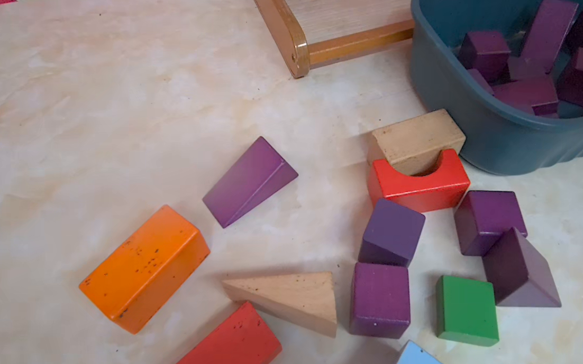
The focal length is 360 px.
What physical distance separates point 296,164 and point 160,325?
13.2cm

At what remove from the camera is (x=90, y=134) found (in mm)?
294

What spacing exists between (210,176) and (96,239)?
0.081m

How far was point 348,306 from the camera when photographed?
0.679 feet

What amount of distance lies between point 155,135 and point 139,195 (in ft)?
0.172

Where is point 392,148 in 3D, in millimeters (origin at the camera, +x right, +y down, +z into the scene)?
(68, -21, 233)

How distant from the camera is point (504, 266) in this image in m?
0.191

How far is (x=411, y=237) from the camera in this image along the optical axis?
19.6cm

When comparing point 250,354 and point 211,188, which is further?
point 211,188

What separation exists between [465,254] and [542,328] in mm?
56

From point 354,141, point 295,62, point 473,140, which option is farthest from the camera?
point 295,62

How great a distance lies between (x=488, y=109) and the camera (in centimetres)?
20.7

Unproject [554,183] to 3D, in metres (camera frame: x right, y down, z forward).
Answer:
(0.193, 0.001, 0.243)

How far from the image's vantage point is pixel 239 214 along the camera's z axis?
0.242 meters

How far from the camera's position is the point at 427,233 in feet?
0.751

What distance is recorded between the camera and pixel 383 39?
1.013ft

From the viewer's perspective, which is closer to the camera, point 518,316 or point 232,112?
point 518,316

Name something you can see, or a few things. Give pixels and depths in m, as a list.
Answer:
- bin (511, 139): 0.210 m
- red arch (418, 186): 0.217 m
- orange block (146, 268): 0.198 m
- green cube (467, 311): 0.185 m
